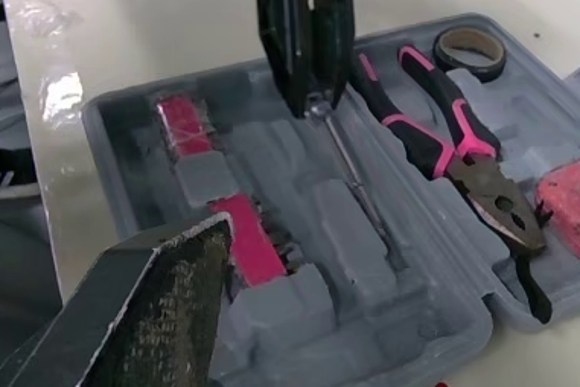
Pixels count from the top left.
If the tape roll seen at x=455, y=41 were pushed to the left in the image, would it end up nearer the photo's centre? yes
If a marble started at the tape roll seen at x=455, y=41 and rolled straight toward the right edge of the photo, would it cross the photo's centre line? no
